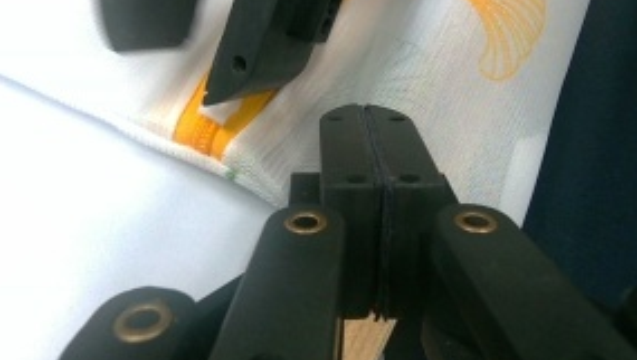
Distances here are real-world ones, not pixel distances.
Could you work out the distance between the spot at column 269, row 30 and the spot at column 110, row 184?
Estimated: 53 millimetres.
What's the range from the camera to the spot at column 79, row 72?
123 millimetres.
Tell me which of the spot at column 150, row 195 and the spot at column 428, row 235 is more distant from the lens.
The spot at column 150, row 195, it's more distant.
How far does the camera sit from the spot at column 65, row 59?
That's 125 millimetres.
